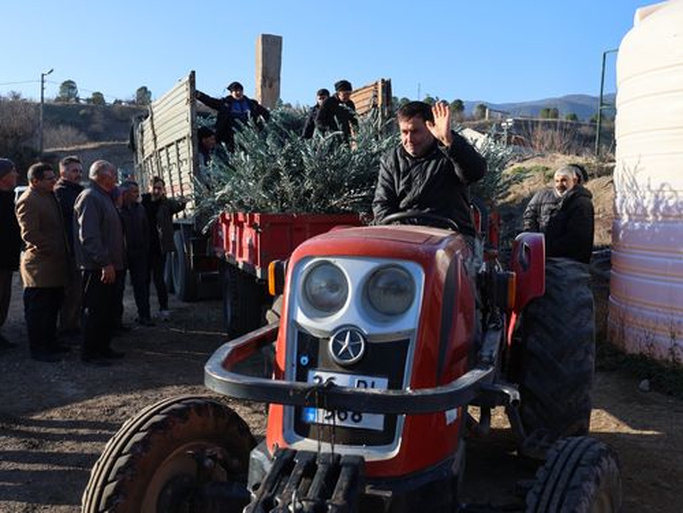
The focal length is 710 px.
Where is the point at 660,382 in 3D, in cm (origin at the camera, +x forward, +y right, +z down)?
(528, 241, 95)

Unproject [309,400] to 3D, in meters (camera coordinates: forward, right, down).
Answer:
(2.29, -0.10, 0.46)

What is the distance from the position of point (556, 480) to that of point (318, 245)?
1.16m

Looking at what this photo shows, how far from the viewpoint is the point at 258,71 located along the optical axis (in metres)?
9.35

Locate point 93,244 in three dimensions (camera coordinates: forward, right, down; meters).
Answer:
(6.11, -2.10, -0.10)

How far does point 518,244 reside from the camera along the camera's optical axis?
3.78 m

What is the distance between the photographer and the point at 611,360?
19.0 feet

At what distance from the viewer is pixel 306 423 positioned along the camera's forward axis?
260 centimetres

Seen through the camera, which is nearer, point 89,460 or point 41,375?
point 89,460

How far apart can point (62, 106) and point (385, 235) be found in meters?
66.2

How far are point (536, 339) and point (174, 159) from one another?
21.3ft

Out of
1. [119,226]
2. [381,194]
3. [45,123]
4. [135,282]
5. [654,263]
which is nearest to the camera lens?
[381,194]

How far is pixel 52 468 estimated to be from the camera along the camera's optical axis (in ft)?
13.8

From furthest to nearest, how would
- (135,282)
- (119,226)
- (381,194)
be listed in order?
(135,282) → (119,226) → (381,194)

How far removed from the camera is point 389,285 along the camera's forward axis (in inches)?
99.9

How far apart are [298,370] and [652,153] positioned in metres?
3.96

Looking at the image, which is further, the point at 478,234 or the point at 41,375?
the point at 41,375

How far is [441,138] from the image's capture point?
11.6ft

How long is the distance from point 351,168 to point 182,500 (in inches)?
133

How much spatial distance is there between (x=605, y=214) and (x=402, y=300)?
774 cm

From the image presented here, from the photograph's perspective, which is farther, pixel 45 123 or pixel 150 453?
pixel 45 123

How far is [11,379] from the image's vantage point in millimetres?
6043

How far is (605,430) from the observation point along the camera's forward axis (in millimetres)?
4567
